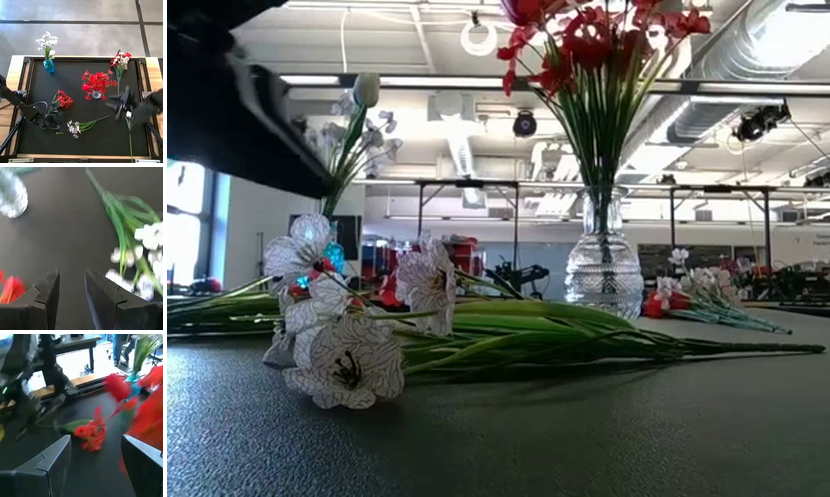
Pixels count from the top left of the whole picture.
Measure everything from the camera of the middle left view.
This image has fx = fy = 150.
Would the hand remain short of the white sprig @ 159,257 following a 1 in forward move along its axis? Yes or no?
Yes
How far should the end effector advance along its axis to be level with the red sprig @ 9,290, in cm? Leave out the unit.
7.2
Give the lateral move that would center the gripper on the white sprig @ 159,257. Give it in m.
right: 0.109
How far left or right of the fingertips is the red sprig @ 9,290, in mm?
left: 79
